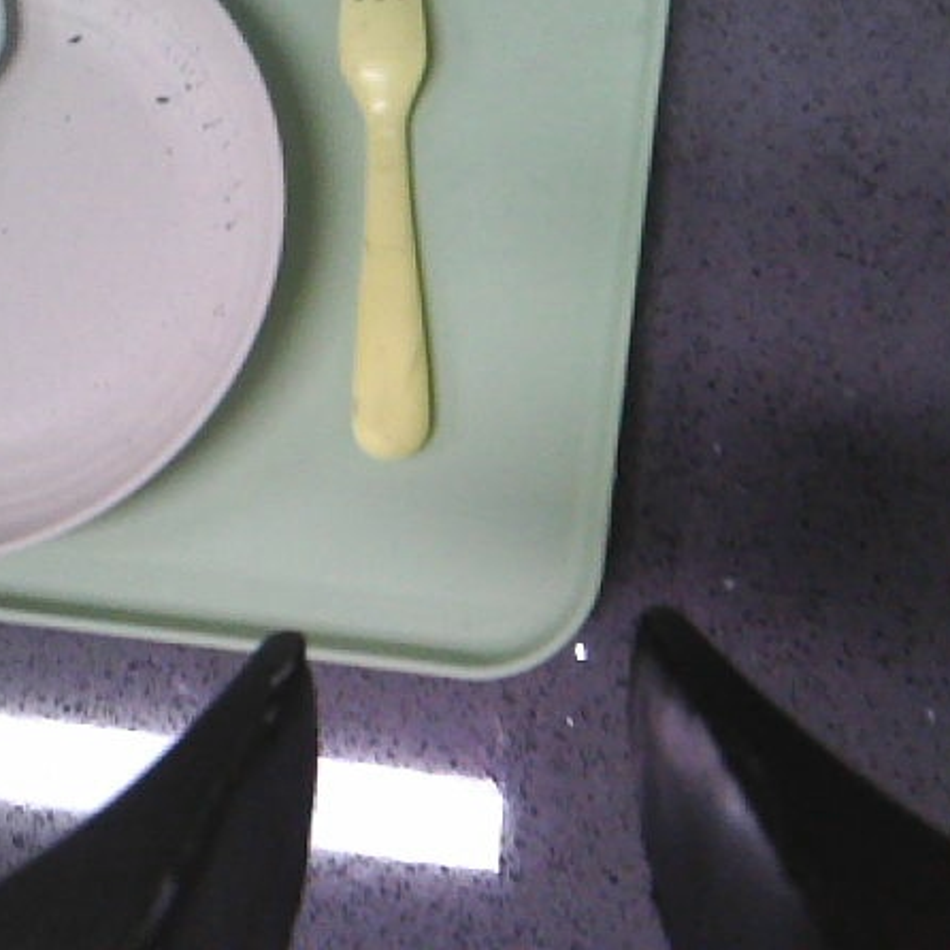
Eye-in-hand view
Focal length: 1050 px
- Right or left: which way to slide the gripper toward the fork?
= left
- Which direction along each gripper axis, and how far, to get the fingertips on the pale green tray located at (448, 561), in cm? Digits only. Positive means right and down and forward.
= -0.8, 7.3, 16.7
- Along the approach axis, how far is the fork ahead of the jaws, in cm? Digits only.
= 23.6
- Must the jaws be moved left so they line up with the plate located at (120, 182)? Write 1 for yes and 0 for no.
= 1
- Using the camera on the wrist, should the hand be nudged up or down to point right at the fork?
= up
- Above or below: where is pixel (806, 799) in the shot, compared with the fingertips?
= below
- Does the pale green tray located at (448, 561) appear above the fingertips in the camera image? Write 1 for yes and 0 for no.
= 1
